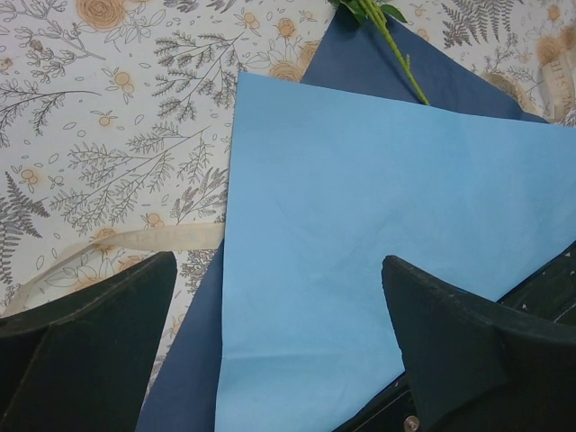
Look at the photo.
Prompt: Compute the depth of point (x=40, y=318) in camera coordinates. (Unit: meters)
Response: 0.077

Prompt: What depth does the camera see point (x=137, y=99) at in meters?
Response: 0.323

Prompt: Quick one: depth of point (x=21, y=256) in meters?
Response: 0.297

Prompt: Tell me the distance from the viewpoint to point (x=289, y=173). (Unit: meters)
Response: 0.356

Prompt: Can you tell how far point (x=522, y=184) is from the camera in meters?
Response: 0.414

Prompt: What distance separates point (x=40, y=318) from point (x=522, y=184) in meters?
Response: 0.483

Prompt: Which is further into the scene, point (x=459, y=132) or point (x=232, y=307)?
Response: point (x=459, y=132)

